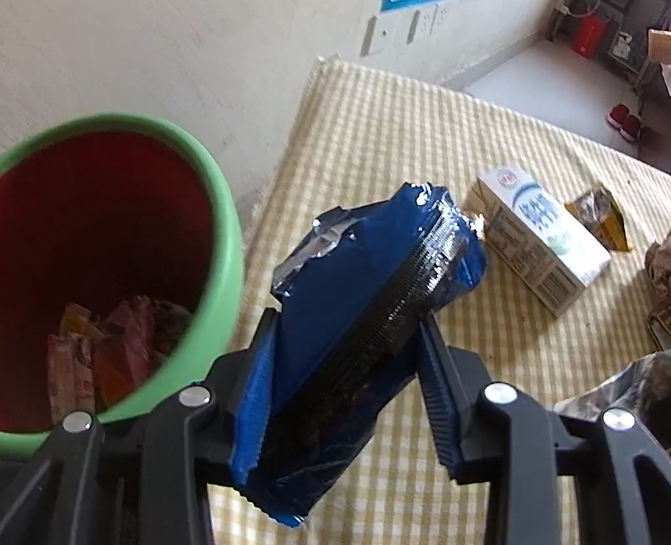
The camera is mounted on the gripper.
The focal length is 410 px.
Please tell me the depth of the blue wrapper at [352, 323] as seen from the camera. Measure in m.

0.109 m.

Which has the lower depth value, the green bin at [72, 278] or the point at [537, 389]?

The point at [537, 389].

Given the point at [85, 60] and the point at [252, 395], return the one farther from the camera.

The point at [85, 60].

